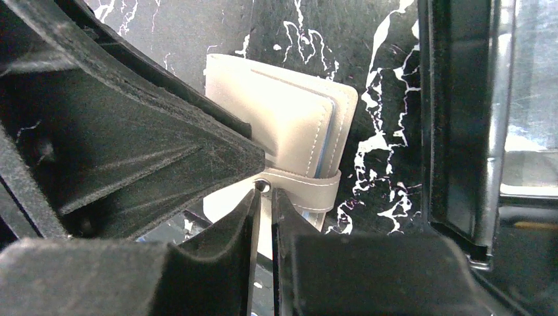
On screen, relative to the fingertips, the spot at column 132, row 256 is lower.
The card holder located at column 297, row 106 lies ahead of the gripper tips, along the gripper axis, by 1.8cm.
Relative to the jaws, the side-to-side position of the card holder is 1.6cm to the right.
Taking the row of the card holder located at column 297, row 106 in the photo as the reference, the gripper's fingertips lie below it.
